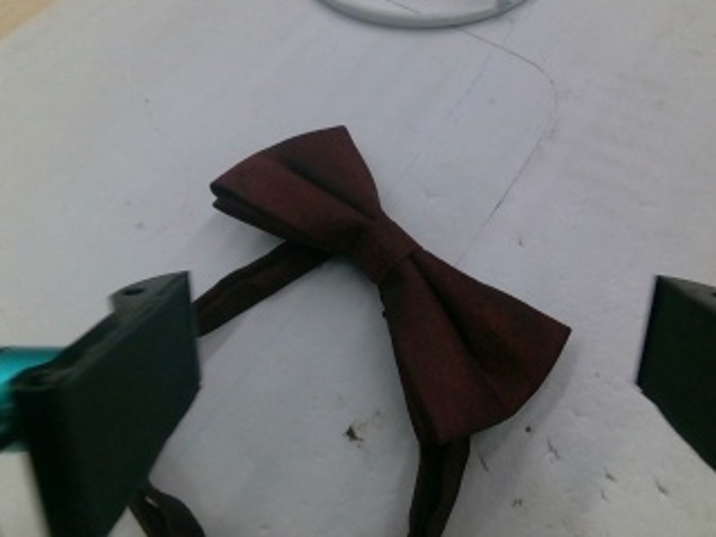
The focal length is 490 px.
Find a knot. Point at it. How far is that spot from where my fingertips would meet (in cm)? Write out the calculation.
Where the fingertips would meet: at (410, 300), depth ≈ 11.4 cm
Knot: at (383, 245), depth ≈ 15.0 cm
Forward = object depth − fingertip depth = 15.0 − 11.4 = 3.6 cm
Right of the fingertips ≈ -0.5 cm
Down from the fingertips ≈ -1.5 cm
Distance = √(forward² + right² + down²) = √(3.6² + (-0.5)² + (-1.5)²) = 3.9 cm
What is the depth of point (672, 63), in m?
0.203
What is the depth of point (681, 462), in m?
0.139
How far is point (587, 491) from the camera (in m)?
0.138
